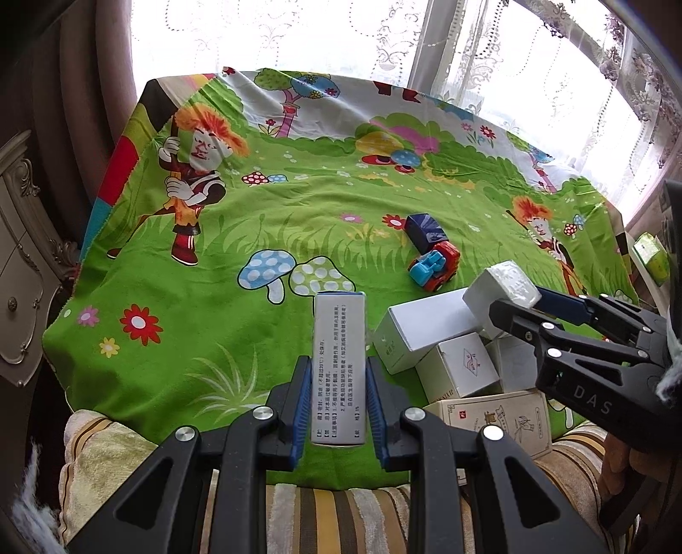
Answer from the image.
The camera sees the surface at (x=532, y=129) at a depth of 0.444 meters.
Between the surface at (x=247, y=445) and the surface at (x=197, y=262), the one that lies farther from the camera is the surface at (x=197, y=262).
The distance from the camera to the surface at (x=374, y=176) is 0.382 meters.
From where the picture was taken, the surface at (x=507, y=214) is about 0.395 meters away.
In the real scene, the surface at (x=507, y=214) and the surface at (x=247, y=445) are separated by 0.512 meters, point to point.
